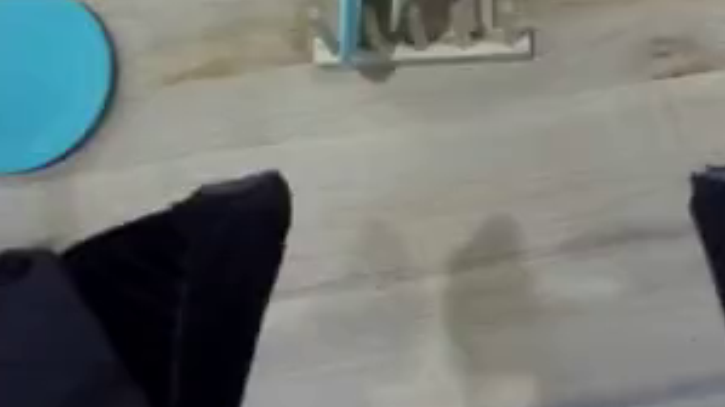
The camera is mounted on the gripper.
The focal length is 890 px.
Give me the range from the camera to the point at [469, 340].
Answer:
49.9 centimetres
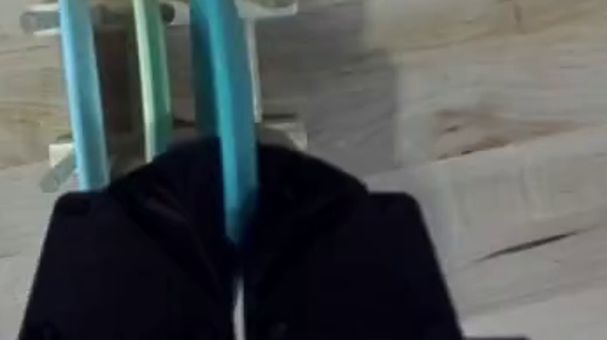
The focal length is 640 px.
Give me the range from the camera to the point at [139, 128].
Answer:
31.2 centimetres
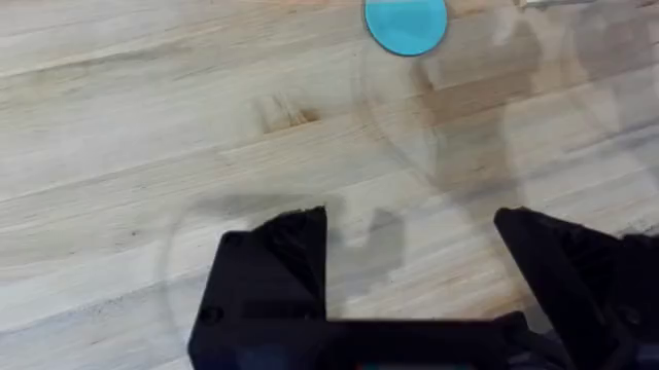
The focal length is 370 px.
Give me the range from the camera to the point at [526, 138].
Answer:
52.8 centimetres
